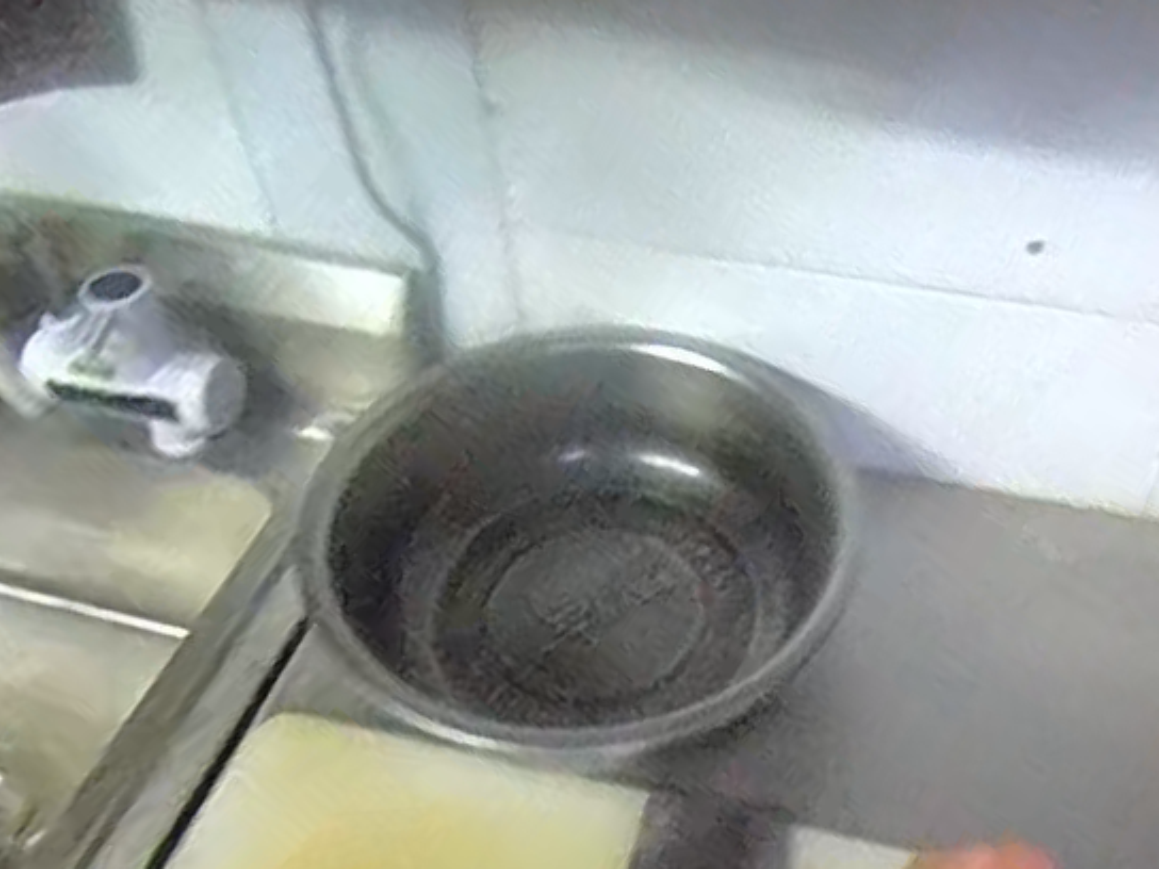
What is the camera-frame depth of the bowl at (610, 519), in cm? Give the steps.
Edge pixels: (294, 539), (856, 536)
Actual span parallel to the image plane: about 38.2 cm
Span in the image = sqrt((856 - 294)^2 + (539 - 536)^2) = 562 px
Focal length: about 1180 px
Distance = focal length * actual span / span in the image = 1180 * 38.2 / 562 = 80.2 cm
